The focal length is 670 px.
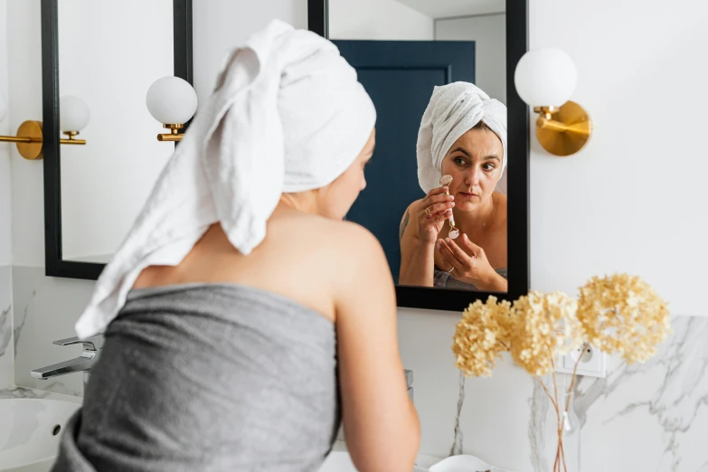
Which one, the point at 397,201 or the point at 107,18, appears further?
the point at 107,18

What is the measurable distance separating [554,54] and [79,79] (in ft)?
4.23

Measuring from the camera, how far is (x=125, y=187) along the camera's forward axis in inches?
67.4

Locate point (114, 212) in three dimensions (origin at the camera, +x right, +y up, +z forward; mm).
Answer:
(-623, 62, 1735)

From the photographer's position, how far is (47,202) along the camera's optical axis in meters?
1.82

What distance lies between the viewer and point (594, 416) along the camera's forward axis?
1174 millimetres

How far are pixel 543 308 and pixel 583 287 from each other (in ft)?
0.45

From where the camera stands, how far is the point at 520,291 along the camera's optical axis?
1.20 metres

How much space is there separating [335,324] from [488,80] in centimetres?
60

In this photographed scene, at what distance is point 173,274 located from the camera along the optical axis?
83 cm

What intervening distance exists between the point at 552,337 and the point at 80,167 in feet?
4.47

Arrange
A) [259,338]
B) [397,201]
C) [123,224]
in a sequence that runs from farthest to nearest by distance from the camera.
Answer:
[123,224]
[397,201]
[259,338]

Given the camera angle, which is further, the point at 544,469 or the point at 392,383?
the point at 544,469

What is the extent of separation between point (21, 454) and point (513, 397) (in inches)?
45.5

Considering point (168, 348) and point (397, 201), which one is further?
point (397, 201)

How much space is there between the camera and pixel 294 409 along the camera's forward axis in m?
0.79

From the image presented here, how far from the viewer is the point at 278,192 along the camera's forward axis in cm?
81

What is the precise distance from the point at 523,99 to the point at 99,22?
1.17 meters

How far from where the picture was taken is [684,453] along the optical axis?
111cm

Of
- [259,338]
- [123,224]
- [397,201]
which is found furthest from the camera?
[123,224]

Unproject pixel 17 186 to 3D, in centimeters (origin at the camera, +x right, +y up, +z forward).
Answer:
(-97, 14, 192)

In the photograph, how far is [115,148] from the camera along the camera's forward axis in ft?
5.64

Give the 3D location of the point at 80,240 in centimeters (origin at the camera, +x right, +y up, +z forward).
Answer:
(-73, -1, 179)
